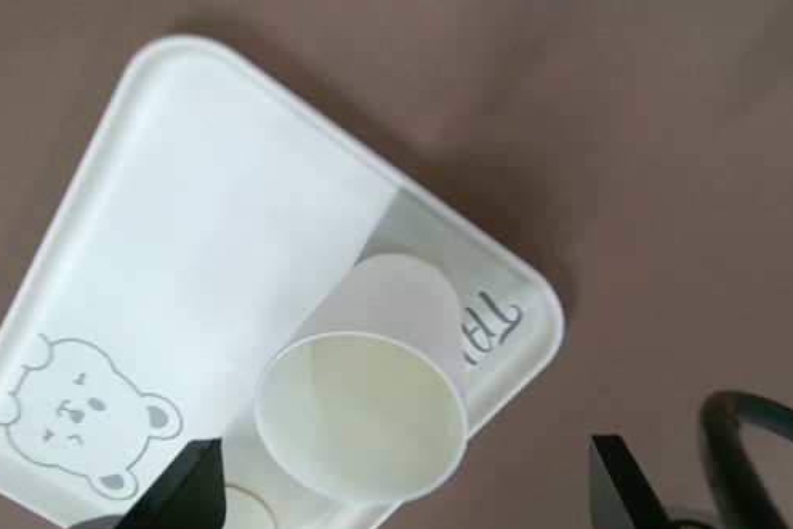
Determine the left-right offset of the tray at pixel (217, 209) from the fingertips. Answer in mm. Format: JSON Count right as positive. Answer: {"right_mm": -94}
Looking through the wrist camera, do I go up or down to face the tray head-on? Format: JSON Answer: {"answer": "up"}
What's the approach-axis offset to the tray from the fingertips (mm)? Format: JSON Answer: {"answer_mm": 128}
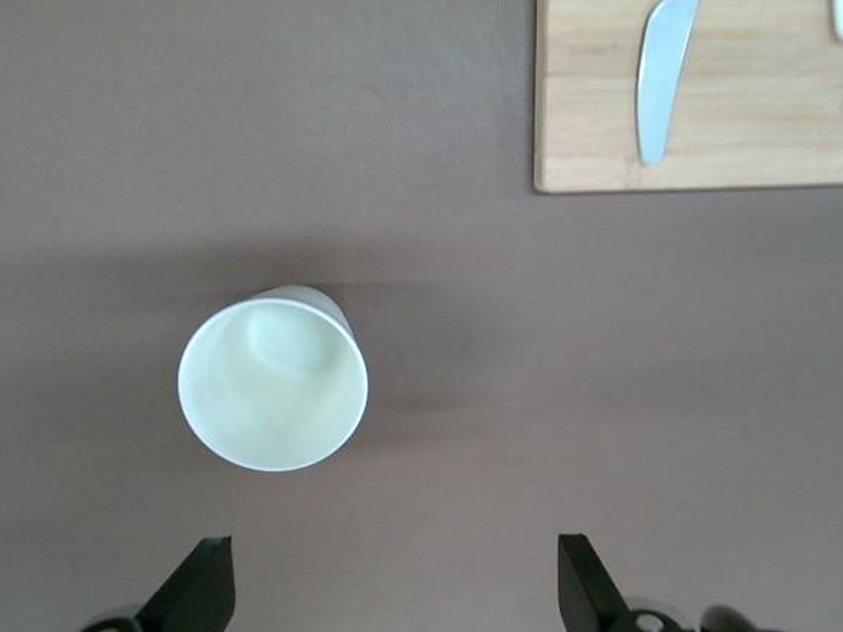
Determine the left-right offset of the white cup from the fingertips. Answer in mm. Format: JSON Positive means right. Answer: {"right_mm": -73}
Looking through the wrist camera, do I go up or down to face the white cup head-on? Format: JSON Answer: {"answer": "up"}
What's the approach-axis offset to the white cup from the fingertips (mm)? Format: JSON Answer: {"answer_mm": 136}
